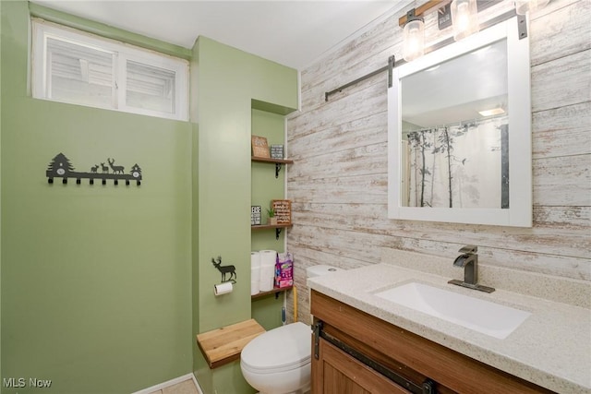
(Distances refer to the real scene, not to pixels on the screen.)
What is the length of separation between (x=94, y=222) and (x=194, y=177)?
687mm

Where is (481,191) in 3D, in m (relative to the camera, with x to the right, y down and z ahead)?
(0.84, -0.03, 1.16)

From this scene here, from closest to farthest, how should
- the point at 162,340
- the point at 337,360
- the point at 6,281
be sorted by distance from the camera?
the point at 337,360, the point at 6,281, the point at 162,340

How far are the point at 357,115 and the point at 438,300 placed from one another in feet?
3.93

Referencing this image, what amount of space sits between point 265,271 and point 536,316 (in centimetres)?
170

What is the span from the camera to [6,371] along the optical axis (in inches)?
57.1

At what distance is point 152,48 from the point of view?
1910 mm

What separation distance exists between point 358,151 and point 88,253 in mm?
1898

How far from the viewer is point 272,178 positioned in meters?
2.39

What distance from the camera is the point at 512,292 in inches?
41.5

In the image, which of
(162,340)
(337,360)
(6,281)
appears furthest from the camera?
(162,340)

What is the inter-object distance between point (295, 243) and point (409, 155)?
1253 mm

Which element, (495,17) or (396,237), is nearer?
(495,17)

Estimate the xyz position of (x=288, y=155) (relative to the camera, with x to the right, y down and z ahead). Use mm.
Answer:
(-66, -393, 2418)

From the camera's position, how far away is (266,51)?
2.02m

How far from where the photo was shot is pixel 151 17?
166 centimetres

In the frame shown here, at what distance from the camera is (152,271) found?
1867 mm

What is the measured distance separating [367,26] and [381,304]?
1699 millimetres

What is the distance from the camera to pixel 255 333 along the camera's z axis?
5.93 ft

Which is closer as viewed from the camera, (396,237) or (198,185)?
(396,237)

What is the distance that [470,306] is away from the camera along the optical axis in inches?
40.8

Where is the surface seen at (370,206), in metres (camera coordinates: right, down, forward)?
(0.49, 0.06, 1.65)
